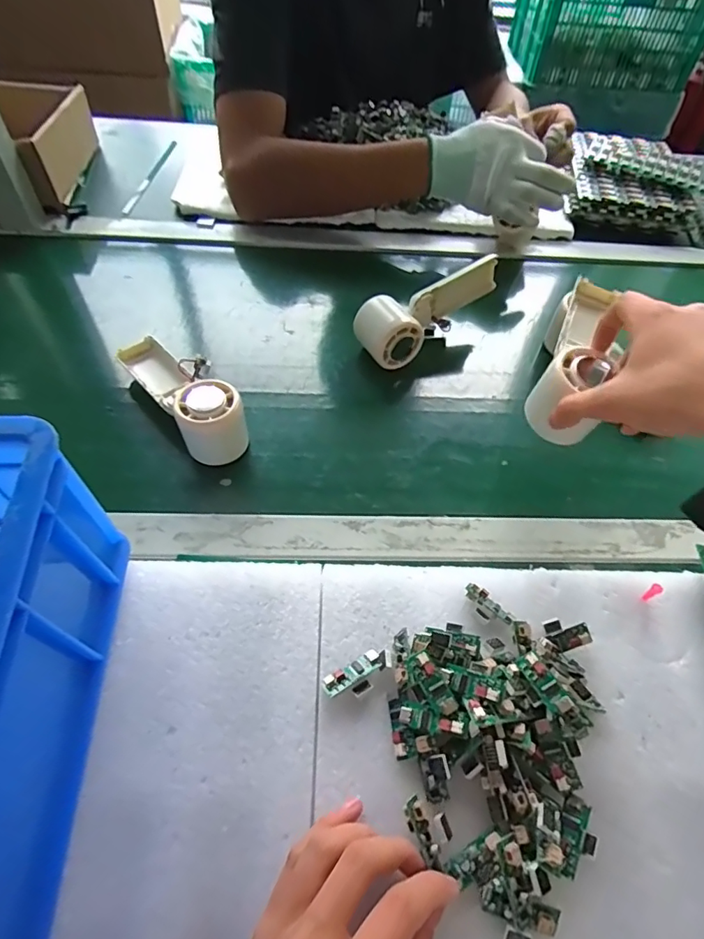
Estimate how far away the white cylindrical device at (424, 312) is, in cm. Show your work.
Edge pixels: (373, 361), (496, 254)
Real size ≈ 17.3 cm
Size in pixels = √((496 - 373)² + (361 - 254)²) = 163 px
Focal length ≈ 500 px
Distance = focal length × real size / size in pixels = 500 × 17.3 / 163 = 53.1 cm
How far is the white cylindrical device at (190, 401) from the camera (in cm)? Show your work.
Edge pixels: (145, 335), (239, 458)
Real size ≈ 14.4 cm
Size in pixels = √((239 - 145)² + (458 - 335)²) = 155 px
Distance = focal length × real size / size in pixels = 500 × 14.4 / 155 = 46.5 cm
